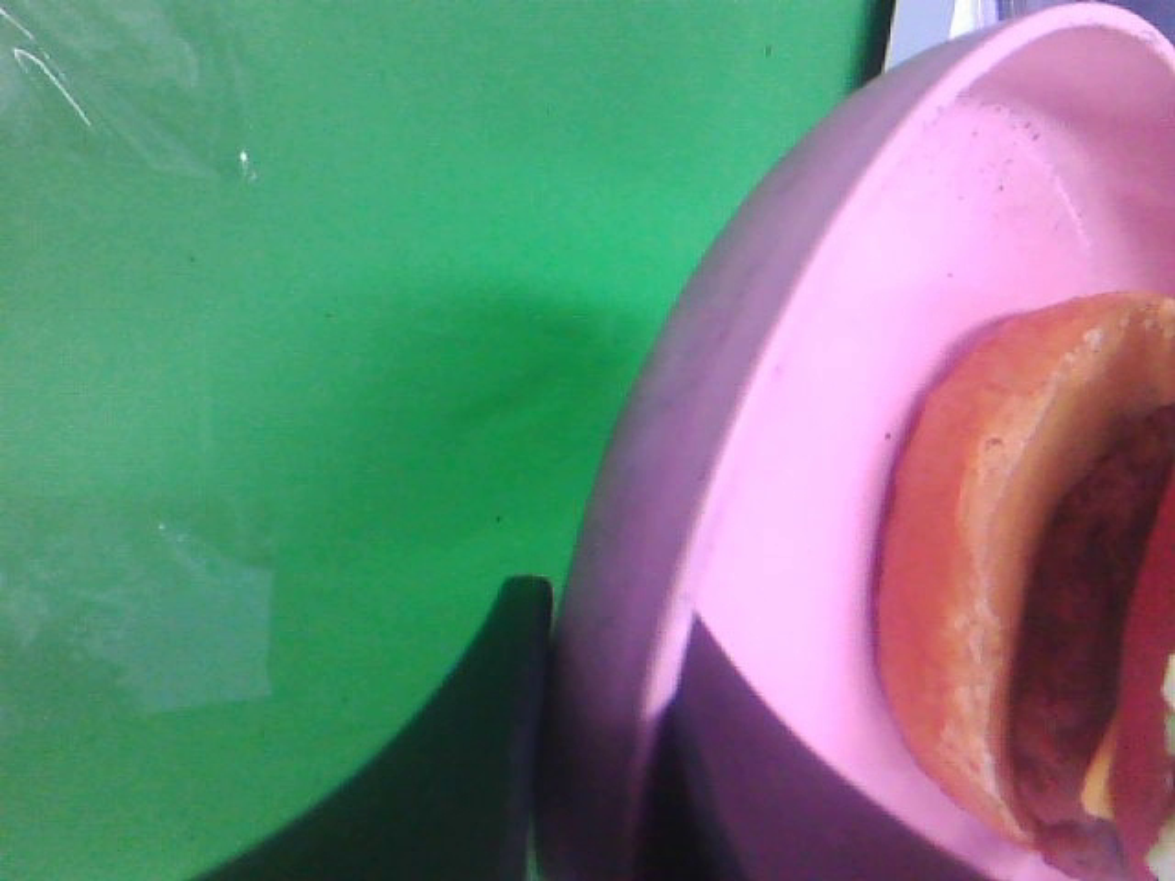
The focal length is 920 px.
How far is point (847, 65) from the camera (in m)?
0.403
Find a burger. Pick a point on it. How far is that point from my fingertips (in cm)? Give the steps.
Where the fingertips would meet: pixel (589, 646), depth ≈ 12.0 cm
Burger: pixel (1025, 597), depth ≈ 14.6 cm
Forward = object depth − fingertip depth = 14.6 − 12.0 = 2.6 cm
Right of the fingertips ≈ 6.8 cm
Down from the fingertips ≈ -0.2 cm
Total distance = √(forward² + right² + down²) = √(2.6² + 6.8² + (-0.2)²) = 7.3 cm
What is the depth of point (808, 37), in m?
0.381
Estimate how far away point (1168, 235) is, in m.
0.172
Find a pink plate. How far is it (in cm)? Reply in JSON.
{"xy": [994, 182], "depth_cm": 15.5}
